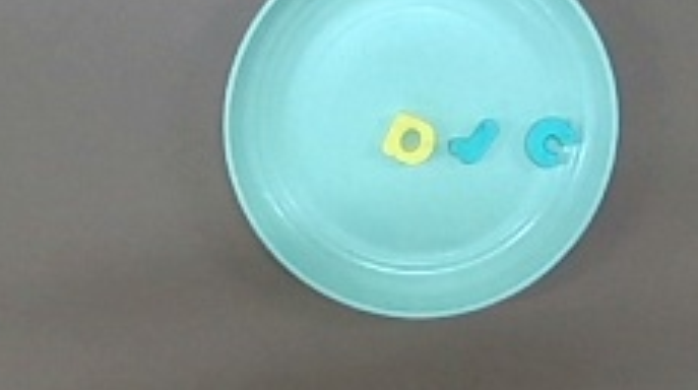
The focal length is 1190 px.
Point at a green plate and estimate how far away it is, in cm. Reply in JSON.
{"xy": [416, 19], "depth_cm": 59.9}
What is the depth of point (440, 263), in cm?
62.0
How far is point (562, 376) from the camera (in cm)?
64.3
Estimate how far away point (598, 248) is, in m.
0.628
